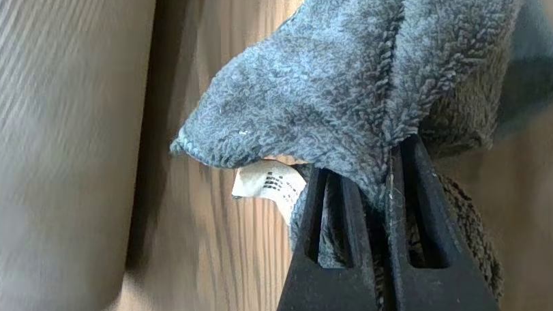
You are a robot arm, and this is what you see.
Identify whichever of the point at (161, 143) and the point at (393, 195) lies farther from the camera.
The point at (161, 143)
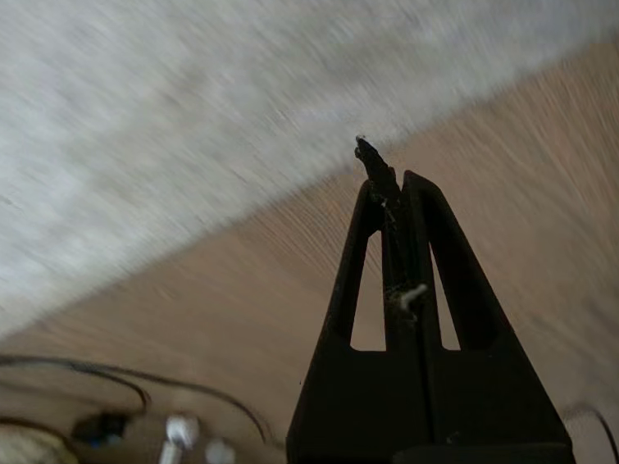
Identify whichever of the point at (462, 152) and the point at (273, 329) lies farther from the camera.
The point at (273, 329)
